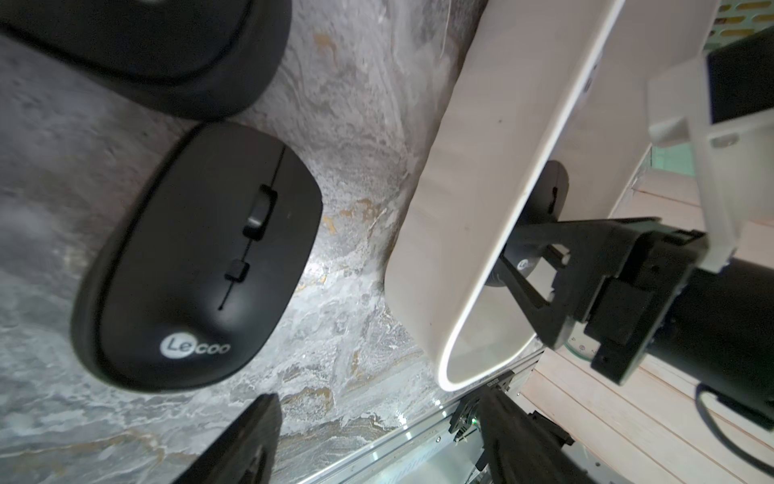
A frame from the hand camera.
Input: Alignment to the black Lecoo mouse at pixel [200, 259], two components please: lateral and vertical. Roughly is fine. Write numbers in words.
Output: five centimetres to the left, then five centimetres up
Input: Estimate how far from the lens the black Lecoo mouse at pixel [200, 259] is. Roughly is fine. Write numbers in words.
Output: eight centimetres
